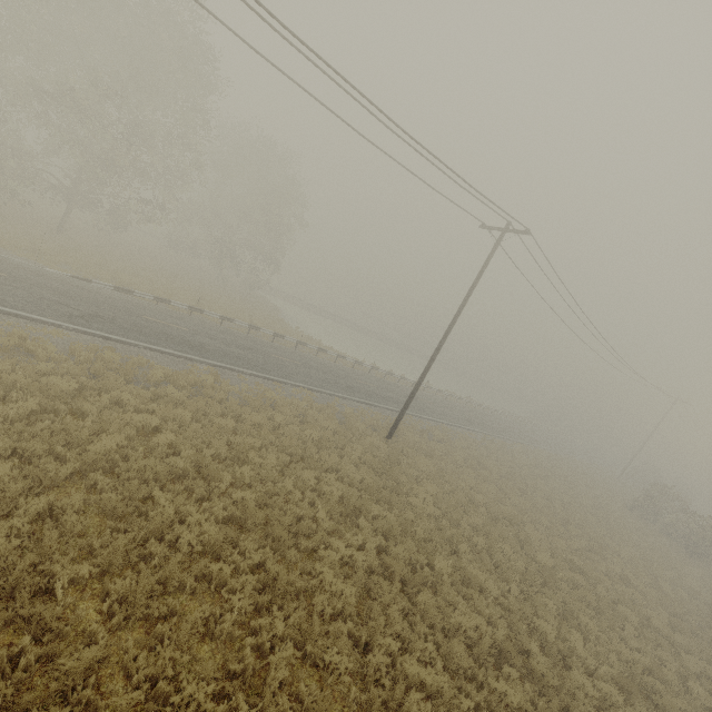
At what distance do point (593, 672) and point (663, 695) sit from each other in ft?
6.18

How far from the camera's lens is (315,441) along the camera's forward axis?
47.7 ft

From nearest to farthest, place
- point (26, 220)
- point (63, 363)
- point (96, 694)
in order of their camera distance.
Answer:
point (96, 694), point (63, 363), point (26, 220)

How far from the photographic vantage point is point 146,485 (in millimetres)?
8578

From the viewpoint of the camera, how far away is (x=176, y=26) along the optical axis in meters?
22.9

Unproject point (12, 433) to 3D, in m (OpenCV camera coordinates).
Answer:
(-7.54, 1.70, 7.82)

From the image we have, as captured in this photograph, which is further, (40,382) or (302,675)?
(40,382)

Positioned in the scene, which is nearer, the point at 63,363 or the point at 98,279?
the point at 63,363

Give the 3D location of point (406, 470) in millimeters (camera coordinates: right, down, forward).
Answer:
(2308, 5200, 16234)

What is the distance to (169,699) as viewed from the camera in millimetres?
5035

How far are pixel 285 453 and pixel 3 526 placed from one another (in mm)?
7750

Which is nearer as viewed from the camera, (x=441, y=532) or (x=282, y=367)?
(x=441, y=532)

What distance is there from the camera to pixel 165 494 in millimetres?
8141

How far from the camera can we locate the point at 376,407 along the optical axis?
78.2 feet

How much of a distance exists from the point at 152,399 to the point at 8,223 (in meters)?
21.4

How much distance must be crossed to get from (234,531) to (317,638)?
3.21m

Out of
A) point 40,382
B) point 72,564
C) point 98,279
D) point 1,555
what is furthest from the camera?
point 98,279

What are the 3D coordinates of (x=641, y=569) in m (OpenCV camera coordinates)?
(14.70, 10.98, 18.34)

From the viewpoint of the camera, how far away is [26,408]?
862 cm
